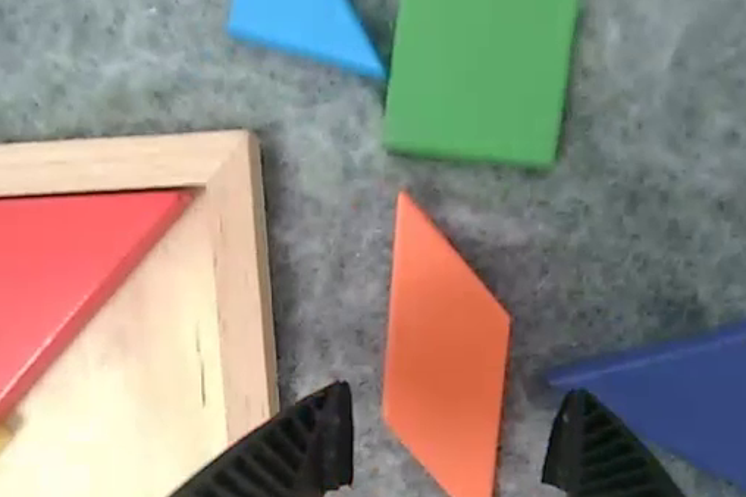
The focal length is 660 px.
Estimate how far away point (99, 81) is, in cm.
14.1
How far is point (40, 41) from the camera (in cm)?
14.0
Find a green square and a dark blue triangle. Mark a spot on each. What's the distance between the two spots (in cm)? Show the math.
Green square: at (480, 63), depth ≈ 13.1 cm
Dark blue triangle: at (712, 396), depth ≈ 13.8 cm
Difference in the image plane ≈ 8.3 cm
Depth difference = 13.8 − 13.1 = 0.7 cm
Total distance = √(difference in the image plane² + depth difference²) = √(8.3² + 0.7²) = 8.3 cm
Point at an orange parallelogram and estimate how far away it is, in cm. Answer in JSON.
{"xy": [445, 352], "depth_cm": 13.6}
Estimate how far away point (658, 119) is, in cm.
14.0
